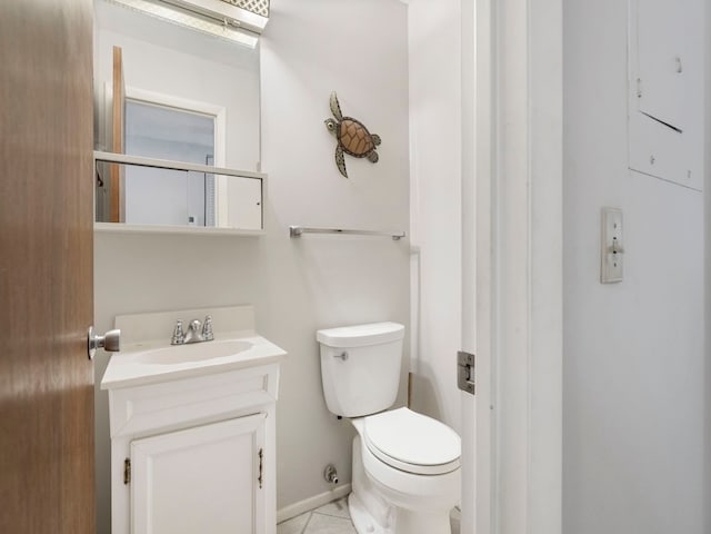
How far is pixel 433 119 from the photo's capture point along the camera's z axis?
5.90 feet

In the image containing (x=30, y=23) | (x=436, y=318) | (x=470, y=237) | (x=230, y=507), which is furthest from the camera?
(x=436, y=318)

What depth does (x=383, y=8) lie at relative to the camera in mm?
1875

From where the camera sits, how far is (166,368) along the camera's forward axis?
1072 mm

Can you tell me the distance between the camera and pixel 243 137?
1.54 metres

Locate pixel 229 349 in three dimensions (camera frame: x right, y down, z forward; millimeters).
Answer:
(-484, 318, 1393)

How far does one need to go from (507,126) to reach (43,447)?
693mm

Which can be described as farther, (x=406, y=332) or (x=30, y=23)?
(x=406, y=332)

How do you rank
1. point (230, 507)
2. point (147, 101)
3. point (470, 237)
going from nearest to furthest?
point (470, 237)
point (230, 507)
point (147, 101)

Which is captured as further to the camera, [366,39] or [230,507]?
[366,39]

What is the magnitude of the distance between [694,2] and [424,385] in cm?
166

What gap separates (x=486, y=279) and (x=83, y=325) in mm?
672

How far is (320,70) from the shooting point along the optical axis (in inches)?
67.1

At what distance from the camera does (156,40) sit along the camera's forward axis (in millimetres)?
1392

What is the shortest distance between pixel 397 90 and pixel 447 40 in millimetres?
331

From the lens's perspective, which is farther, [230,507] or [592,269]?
[230,507]

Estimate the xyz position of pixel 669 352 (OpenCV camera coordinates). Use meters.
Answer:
(0.67, 0.18, 0.77)

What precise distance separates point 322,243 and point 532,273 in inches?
50.4

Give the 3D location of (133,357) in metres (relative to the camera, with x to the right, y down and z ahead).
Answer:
(-0.73, 0.30, 1.20)

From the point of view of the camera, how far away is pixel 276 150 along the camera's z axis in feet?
5.24

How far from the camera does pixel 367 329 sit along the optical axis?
67.0 inches

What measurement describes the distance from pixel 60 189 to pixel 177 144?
3.49ft

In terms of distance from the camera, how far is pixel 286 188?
1.62 m
